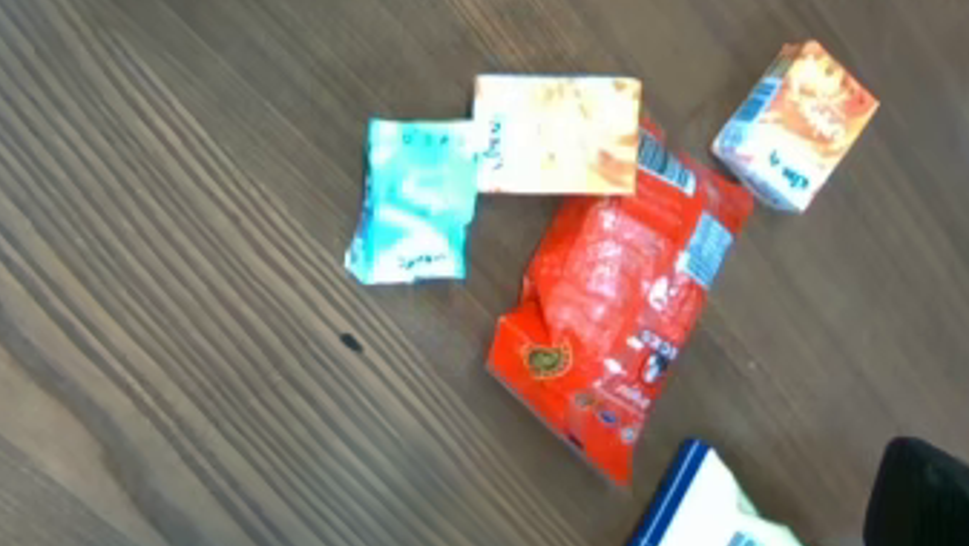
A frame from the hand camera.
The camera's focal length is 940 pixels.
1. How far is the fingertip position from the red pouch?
34.9cm.
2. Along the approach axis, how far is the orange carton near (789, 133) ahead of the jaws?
35.5cm.
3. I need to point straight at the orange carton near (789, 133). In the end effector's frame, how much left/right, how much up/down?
19.3cm right, then 12.1cm down.
